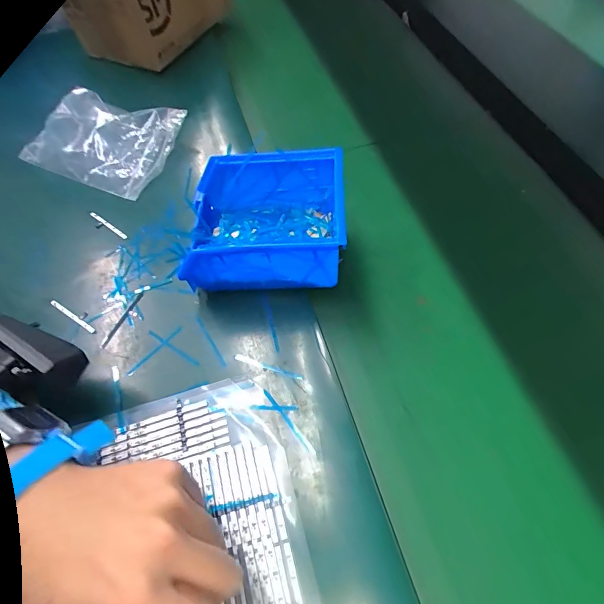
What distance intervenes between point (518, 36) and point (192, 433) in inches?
42.17

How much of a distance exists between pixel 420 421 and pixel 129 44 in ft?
2.217

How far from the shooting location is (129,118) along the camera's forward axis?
1.570 ft

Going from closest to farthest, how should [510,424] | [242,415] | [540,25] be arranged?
[242,415]
[510,424]
[540,25]

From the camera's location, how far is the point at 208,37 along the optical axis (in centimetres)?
65.4

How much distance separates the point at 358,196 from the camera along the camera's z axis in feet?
1.280

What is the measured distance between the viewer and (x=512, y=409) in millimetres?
482

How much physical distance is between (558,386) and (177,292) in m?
0.445

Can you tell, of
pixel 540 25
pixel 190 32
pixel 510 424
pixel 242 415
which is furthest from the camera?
pixel 540 25

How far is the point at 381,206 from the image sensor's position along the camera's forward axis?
0.394 meters

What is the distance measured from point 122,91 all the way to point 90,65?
0.059m

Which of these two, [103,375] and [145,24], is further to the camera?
[145,24]

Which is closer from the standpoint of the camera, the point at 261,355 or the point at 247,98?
the point at 261,355

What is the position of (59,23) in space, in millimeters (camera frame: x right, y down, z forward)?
(-379, -435, 609)

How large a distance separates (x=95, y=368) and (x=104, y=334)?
0.105ft

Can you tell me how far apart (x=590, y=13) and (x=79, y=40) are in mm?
1000

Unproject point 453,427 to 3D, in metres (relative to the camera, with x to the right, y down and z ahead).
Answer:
(0.196, 0.163, 0.507)

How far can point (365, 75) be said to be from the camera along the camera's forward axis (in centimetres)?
105.0

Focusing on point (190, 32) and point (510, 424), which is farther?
point (190, 32)

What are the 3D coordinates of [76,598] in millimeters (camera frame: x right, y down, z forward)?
(-103, 135, 178)

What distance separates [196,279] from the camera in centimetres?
33.9

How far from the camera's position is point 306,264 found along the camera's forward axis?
31.4cm

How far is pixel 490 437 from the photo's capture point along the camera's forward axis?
511 millimetres
